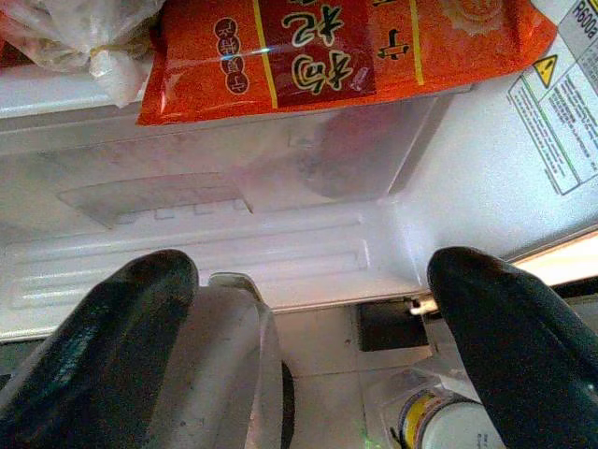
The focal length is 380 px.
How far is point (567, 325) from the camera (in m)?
0.06
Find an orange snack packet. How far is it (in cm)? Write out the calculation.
Location: (308, 47)
Endpoints: (155, 62), (534, 62)
Size in the image = 534 - 155 = 379 px
True size: about 19.6 cm
Depth = focal length * true size / size in the image = 380 * 19.6 / 379 = 19.7 cm
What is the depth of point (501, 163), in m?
0.24
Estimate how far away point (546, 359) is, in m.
0.06
